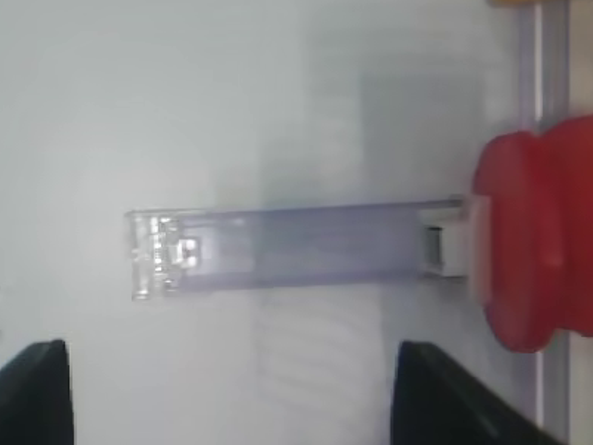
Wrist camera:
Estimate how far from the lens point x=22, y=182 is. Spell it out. Thirty-one centimetres.
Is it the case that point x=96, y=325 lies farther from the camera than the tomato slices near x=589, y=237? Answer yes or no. Yes.
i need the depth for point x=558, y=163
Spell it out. Twenty-seven centimetres.
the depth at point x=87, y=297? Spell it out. Thirty-two centimetres.
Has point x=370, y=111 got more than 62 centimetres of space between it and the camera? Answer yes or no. No.
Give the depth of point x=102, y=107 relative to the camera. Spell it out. Thirty-one centimetres.
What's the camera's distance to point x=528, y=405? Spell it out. Thirty-three centimetres.
